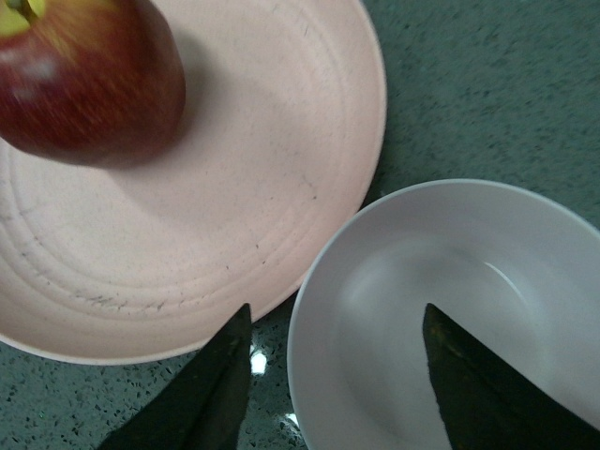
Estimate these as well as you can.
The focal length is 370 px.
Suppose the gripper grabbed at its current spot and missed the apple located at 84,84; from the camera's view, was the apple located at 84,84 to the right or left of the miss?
left
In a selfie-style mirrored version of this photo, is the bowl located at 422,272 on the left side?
yes
